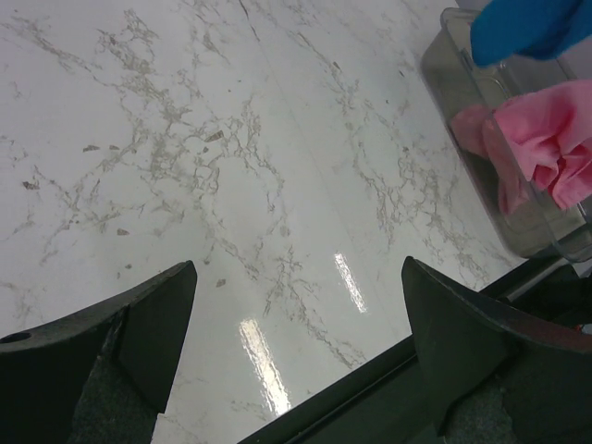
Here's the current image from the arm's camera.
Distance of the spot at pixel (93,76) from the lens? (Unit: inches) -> 14.9 inches.
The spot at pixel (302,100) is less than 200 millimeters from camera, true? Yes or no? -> No.
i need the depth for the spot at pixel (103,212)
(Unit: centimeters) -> 33.9 centimeters.
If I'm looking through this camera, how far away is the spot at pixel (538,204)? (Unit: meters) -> 0.481 meters.
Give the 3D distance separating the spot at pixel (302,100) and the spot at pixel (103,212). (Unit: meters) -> 0.287 meters.
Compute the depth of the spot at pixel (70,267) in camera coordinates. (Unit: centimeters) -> 31.2 centimeters.
